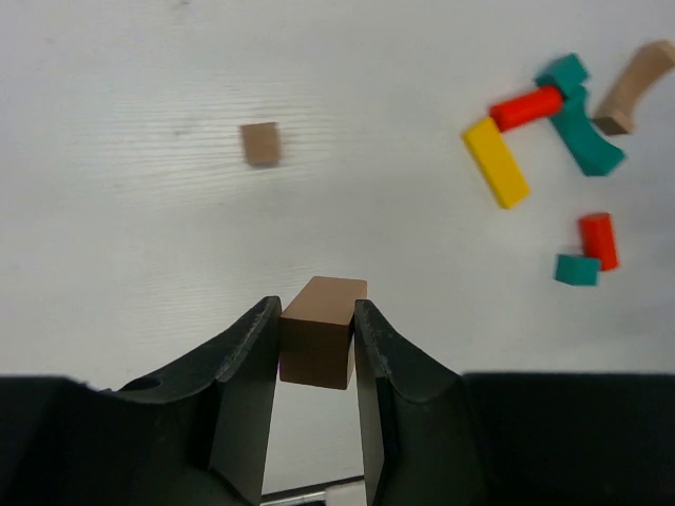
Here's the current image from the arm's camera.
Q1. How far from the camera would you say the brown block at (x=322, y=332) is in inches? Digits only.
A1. 5.3

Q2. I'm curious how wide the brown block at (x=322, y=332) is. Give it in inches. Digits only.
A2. 0.9

